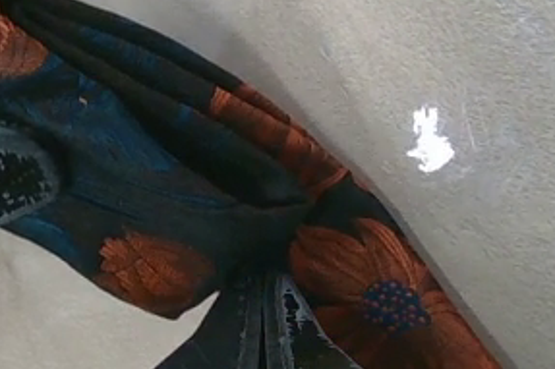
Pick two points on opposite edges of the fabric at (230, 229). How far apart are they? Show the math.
Physical size ≈ 4.1 cm
Edges: (178, 313), (296, 124)
Apparent size = √((296 - 178)² + (313 - 124)²) = 223 px
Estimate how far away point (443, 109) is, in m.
0.141
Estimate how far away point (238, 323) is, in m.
0.117
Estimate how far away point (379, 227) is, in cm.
14.4
